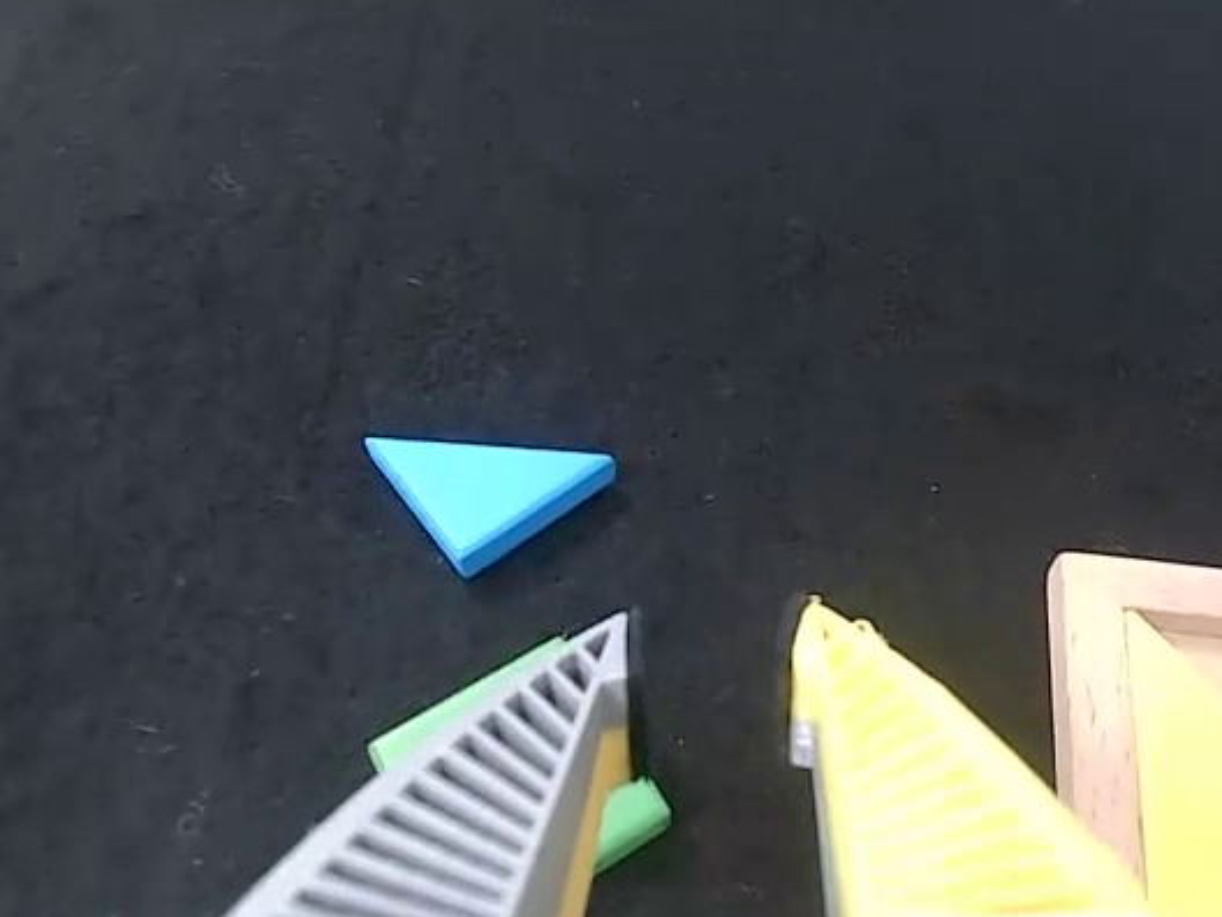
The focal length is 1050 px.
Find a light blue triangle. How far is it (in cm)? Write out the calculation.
Location: (482, 496)
Opposite edges: (483, 569), (491, 444)
Size in the image = sqrt((491 - 483)**2 + (569 - 444)**2) = 125 px
True size ~ 2.1 cm
Depth = focal length * true size / size in the image = 1050 * 2.1 / 125 = 17.6 cm
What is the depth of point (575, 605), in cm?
16.4
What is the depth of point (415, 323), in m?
0.194
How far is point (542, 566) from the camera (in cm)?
16.7
